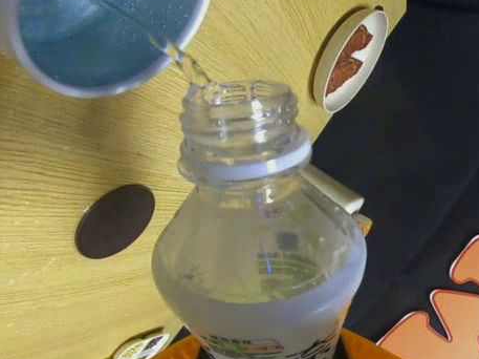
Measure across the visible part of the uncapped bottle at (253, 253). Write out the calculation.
True size ~ 5.6 cm
Endpoints: (160, 234), (361, 276)
Apparent size = sqrt((361 - 160)**2 + (276 - 234)**2) = 205 px
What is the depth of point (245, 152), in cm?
7.5
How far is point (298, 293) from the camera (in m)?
0.078
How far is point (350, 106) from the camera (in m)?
0.691
